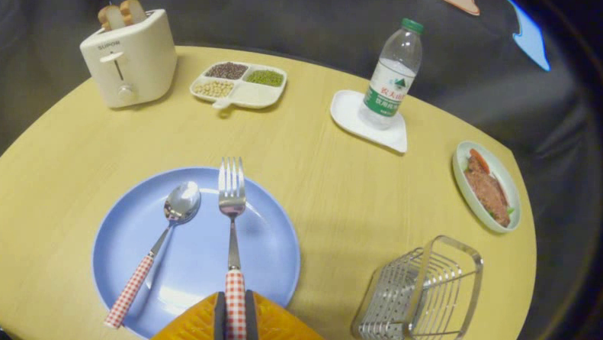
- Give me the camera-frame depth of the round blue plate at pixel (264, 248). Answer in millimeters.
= 239
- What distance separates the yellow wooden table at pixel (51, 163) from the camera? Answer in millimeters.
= 259
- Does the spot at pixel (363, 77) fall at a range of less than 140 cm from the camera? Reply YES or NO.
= YES.
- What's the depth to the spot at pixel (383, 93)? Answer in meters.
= 0.368
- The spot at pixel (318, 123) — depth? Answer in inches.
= 15.7
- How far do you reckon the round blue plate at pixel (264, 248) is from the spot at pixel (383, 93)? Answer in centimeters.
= 31.4
